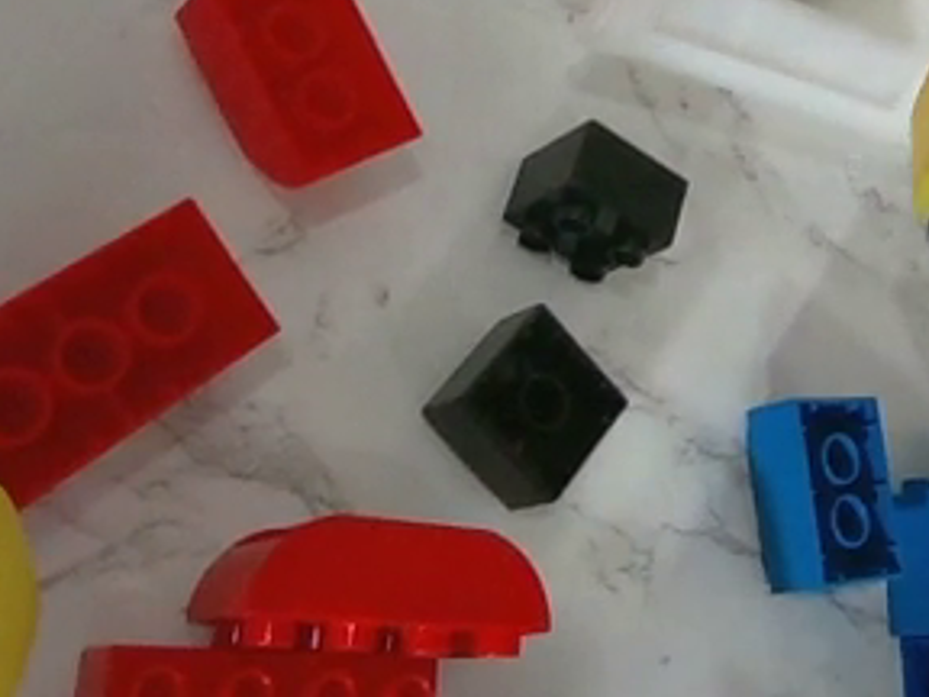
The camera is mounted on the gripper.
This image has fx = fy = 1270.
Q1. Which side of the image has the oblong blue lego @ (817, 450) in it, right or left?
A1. Right.

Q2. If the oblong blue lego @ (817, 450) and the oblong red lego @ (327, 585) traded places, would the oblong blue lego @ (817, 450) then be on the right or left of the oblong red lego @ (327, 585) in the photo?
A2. Left.

